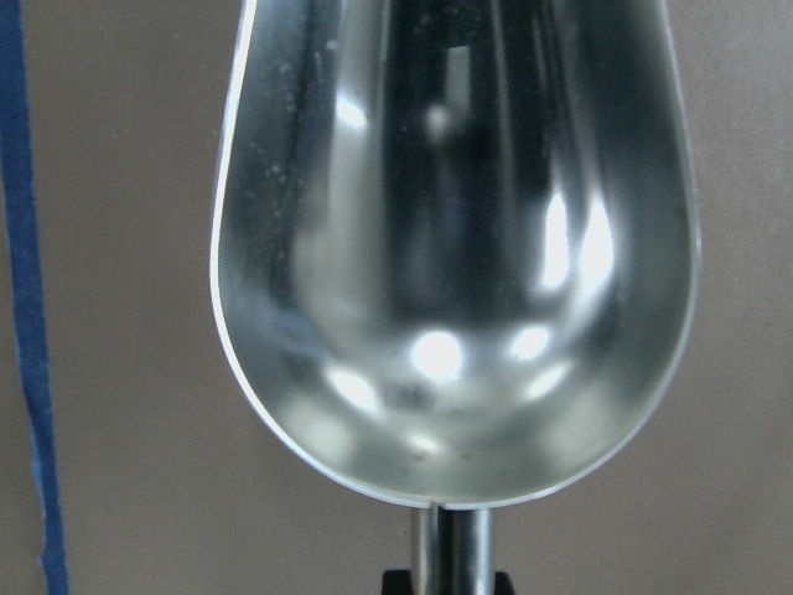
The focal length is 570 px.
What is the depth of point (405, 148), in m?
0.14
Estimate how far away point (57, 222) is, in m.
0.18
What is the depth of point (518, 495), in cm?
11.6
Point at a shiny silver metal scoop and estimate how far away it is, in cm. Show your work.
Position in the image: (455, 228)
Endpoints: (212, 255), (696, 255)
Apparent size = 696 - 212 = 484 px
True size ≈ 12.1 cm
Depth = focal length × true size / apparent size = 570 × 12.1 / 484 = 14.2 cm
